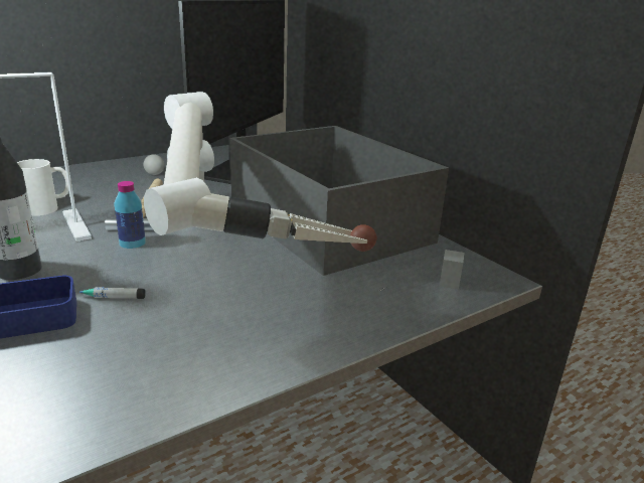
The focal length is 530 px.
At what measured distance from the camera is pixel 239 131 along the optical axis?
4.896ft

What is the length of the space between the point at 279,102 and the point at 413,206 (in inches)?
30.28

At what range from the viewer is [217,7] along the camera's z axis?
125.7 cm

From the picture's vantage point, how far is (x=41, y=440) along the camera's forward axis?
0.620 metres

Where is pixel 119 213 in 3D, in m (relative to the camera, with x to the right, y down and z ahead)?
(-0.399, -0.055, 1.046)

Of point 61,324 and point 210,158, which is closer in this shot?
point 61,324

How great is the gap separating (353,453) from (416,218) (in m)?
0.709

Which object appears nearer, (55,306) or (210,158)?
(55,306)

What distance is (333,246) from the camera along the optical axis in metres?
0.995

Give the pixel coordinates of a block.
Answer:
(452, 269)

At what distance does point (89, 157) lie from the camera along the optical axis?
1.563m

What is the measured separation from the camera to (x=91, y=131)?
1.538 m

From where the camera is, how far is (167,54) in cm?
158.1

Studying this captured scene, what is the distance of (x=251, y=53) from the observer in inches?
57.00

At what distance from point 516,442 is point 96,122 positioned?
143.0 cm

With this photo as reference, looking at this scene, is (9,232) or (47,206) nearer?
(9,232)

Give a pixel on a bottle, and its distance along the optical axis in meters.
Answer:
[3,201], 0.885 meters

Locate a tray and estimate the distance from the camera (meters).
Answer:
(25, 299), 0.872 meters

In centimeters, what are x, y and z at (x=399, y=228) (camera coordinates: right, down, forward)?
(15.8, -2.6, 108.0)

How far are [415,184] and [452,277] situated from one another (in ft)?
0.658
